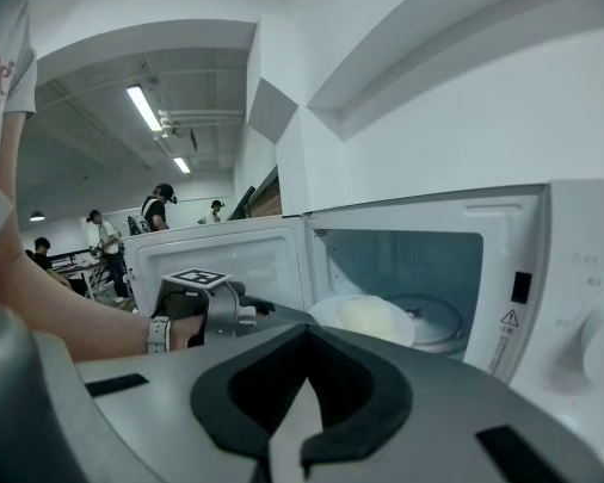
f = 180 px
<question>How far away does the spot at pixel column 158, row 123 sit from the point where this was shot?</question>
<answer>about 91.9 inches</answer>
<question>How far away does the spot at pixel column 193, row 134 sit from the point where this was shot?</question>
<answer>about 129.1 inches</answer>
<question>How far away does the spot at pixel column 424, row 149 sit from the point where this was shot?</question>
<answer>about 16.2 inches</answer>
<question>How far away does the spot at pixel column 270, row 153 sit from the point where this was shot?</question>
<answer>about 57.9 inches</answer>
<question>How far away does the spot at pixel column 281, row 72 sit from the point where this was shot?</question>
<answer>about 24.0 inches</answer>
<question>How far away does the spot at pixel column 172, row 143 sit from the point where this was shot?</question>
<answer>about 132.7 inches</answer>
